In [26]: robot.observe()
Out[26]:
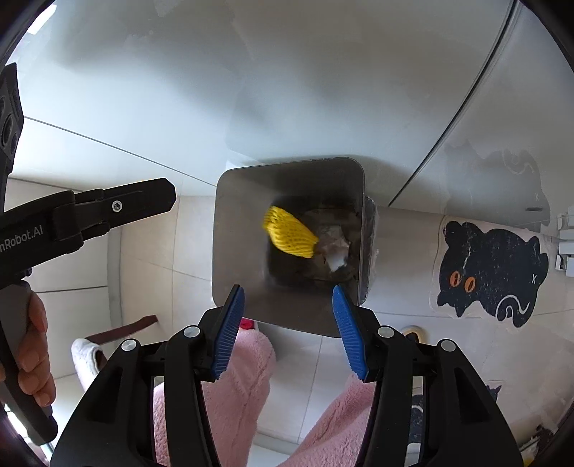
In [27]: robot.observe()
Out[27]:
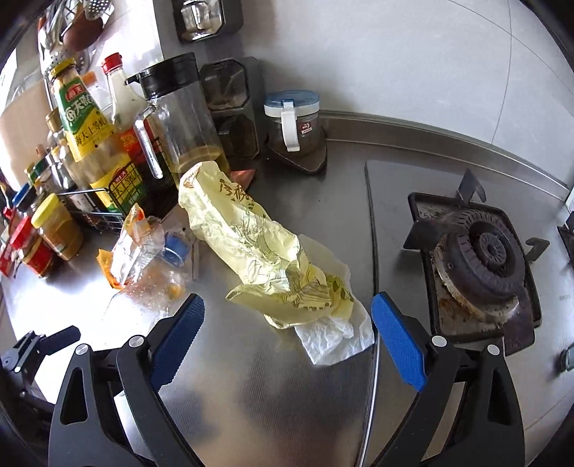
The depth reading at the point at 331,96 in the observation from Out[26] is 5.0 inches.
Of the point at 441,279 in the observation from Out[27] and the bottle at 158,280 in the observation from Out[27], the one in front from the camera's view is the point at 441,279 in the observation from Out[27].
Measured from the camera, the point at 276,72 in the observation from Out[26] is 4.2 inches away.
